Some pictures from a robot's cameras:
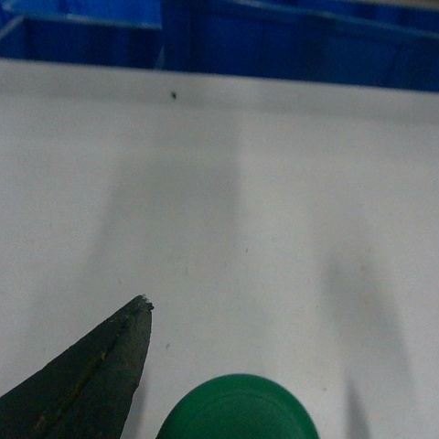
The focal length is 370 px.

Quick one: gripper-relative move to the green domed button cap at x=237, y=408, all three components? left: 1.6 cm, down: 0.3 cm, back: 2.8 cm
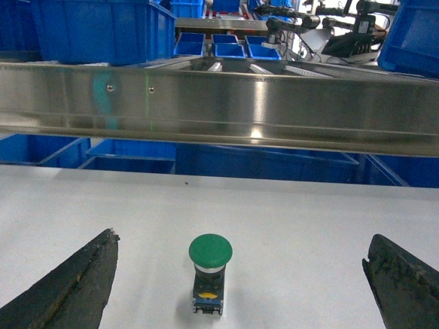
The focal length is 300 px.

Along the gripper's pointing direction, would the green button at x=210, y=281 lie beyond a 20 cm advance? no
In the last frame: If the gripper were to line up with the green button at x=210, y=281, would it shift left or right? left
